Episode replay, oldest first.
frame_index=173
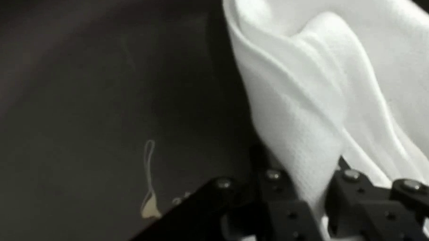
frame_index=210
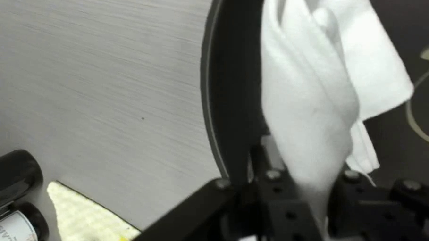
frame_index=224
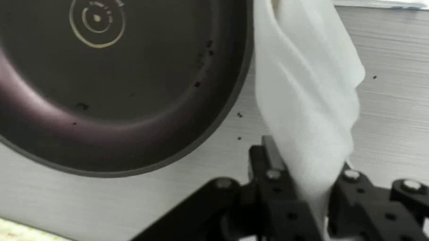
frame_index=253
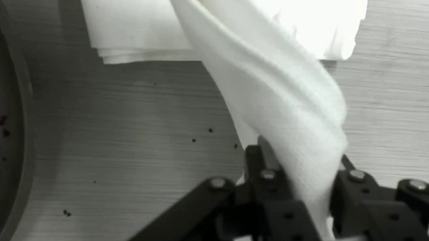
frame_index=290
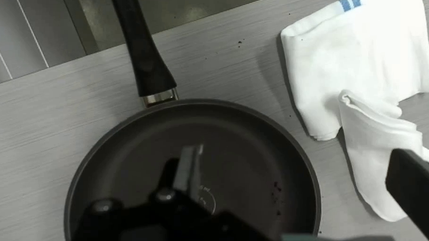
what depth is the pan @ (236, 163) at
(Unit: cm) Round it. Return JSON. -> {"value_cm": 47}
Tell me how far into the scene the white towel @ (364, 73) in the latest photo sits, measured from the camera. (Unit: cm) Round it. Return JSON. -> {"value_cm": 45}
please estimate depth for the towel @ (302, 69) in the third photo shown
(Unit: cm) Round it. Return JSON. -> {"value_cm": 13}
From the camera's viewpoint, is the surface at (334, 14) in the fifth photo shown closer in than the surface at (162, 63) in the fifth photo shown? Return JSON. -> {"value": false}
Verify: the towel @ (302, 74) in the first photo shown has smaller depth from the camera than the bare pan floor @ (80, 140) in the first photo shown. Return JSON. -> {"value": true}
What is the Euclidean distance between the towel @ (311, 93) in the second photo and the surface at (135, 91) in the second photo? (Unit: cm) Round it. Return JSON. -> {"value_cm": 29}
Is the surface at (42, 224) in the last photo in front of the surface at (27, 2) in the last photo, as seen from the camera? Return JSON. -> {"value": true}
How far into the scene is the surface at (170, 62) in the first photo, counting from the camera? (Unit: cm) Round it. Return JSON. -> {"value_cm": 17}
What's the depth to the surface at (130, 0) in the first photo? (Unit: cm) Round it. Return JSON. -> {"value_cm": 16}
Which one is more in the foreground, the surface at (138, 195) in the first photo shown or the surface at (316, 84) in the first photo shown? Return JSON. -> {"value": "surface at (316, 84) in the first photo shown"}
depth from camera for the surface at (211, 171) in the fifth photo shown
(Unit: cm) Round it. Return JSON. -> {"value_cm": 47}
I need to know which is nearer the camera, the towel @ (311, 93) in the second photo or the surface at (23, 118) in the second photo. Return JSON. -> {"value": "towel @ (311, 93) in the second photo"}
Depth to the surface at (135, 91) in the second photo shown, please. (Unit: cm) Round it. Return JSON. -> {"value_cm": 39}
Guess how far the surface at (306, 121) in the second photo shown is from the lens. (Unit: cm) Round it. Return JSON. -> {"value_cm": 13}
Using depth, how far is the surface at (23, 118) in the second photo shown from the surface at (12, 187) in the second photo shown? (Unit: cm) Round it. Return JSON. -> {"value_cm": 11}
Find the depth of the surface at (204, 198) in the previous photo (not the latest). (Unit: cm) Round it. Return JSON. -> {"value_cm": 11}
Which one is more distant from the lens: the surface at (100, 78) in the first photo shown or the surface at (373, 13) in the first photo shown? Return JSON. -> {"value": "surface at (100, 78) in the first photo shown"}
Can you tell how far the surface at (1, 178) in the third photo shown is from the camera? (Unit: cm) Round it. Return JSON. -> {"value_cm": 47}
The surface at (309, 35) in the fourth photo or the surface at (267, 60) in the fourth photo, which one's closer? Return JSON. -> {"value": "surface at (267, 60) in the fourth photo"}
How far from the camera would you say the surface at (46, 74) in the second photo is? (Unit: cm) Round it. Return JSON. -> {"value_cm": 47}
